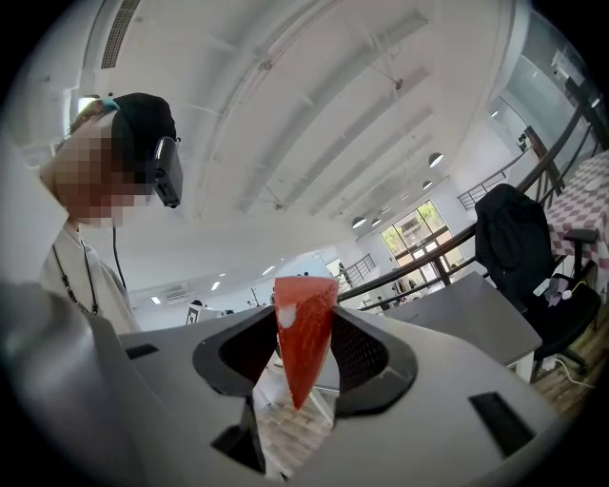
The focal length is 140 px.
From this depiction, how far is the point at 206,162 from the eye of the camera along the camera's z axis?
1835 mm

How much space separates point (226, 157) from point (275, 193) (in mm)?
1924

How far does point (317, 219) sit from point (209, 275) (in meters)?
4.825

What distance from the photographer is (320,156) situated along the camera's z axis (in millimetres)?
3418

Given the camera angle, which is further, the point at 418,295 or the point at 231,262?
the point at 418,295

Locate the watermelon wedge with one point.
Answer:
(304,328)

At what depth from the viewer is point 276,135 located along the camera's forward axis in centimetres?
227.4

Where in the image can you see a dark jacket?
(519, 239)

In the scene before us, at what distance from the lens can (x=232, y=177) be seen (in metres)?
2.649

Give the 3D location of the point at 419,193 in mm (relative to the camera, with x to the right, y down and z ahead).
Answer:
(6080, -2654, 6127)

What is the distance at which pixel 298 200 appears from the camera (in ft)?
15.591

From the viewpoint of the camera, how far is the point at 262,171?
2.928 m

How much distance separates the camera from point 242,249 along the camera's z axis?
3.265m

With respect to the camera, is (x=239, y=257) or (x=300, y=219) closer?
(x=239, y=257)

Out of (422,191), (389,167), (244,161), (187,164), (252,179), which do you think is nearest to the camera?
(187,164)

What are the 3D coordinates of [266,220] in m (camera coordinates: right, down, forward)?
(-1.077, -0.729, 4.254)

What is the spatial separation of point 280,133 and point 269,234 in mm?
2582

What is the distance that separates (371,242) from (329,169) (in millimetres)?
6159

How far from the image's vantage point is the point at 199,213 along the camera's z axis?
8.823ft
